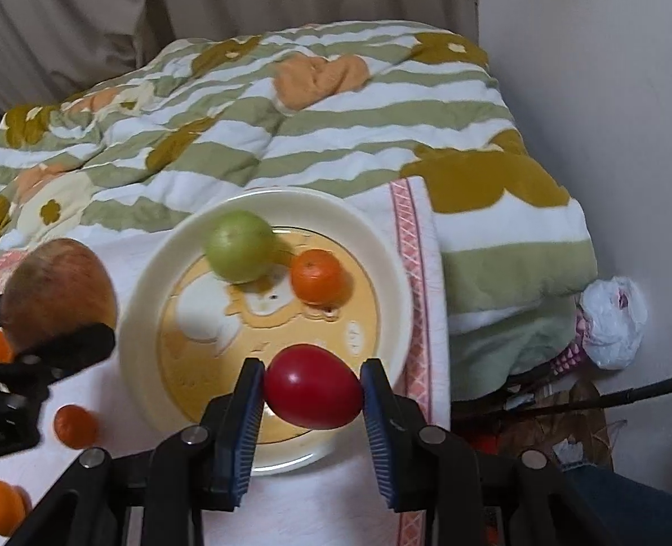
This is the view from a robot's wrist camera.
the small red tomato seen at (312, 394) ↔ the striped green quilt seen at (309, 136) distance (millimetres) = 619
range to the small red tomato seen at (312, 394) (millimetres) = 102
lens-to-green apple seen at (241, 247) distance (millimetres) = 219
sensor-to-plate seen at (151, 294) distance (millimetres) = 239
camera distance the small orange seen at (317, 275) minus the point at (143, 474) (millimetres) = 157
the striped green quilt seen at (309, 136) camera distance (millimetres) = 640
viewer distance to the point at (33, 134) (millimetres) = 724
